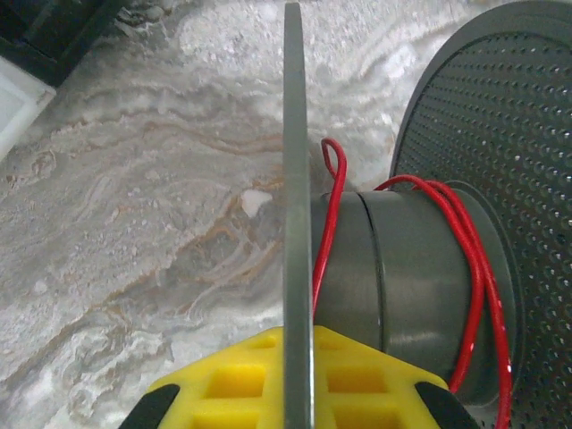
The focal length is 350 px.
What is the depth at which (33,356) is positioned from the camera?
27.2 centimetres

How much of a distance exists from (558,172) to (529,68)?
1.37 inches

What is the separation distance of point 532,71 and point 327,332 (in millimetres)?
99

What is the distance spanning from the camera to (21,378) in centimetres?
27.5

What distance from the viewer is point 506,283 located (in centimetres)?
11.0

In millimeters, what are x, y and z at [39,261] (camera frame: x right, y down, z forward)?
(-191, 35, 265)

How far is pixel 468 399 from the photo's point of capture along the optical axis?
11.8 centimetres

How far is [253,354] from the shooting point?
0.246 feet

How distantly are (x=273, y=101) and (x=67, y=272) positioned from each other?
0.655 feet

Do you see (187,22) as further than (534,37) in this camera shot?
Yes

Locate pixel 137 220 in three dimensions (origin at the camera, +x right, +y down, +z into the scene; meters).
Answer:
(-0.112, 0.004, 0.255)

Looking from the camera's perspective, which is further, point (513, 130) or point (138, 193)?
point (138, 193)

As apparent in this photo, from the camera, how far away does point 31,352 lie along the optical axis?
0.27 meters

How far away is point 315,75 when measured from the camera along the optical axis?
9.22 inches

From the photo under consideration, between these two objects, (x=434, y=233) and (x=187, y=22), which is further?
(x=187, y=22)

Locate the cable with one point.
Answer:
(482, 269)

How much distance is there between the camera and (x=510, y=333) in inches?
4.24

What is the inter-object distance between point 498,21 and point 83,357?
1.072 feet
